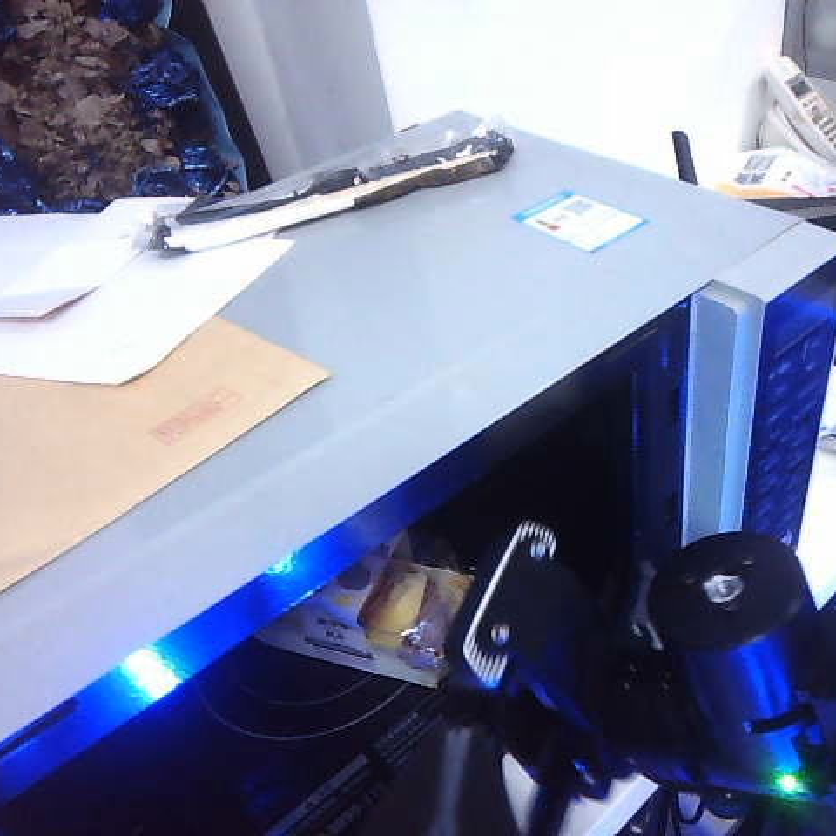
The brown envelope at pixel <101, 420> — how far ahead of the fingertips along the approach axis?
About 22.0 centimetres, forward only.
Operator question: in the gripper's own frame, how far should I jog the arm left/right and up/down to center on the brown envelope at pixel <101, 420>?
Move the gripper 17.1 centimetres to the left and 7.9 centimetres down.
